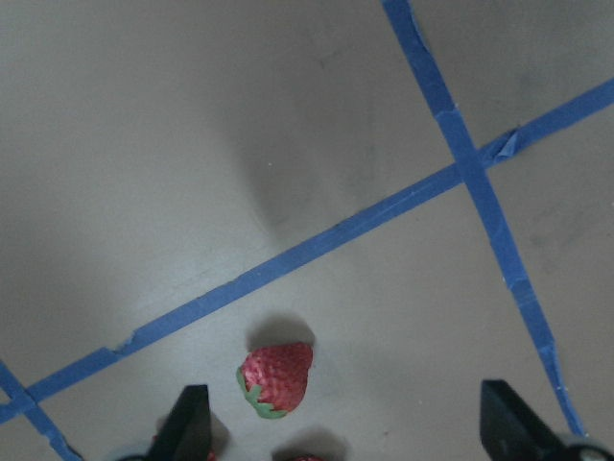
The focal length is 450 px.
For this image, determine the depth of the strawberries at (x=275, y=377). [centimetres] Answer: 19.2 centimetres
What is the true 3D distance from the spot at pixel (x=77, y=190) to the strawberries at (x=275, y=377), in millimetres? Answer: 118 millimetres
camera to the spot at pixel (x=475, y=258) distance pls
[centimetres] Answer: 20.8 centimetres
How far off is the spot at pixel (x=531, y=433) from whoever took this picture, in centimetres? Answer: 11.2 centimetres
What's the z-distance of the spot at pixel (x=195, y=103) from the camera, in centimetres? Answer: 18.4 centimetres
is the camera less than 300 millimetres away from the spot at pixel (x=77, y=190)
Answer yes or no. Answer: yes
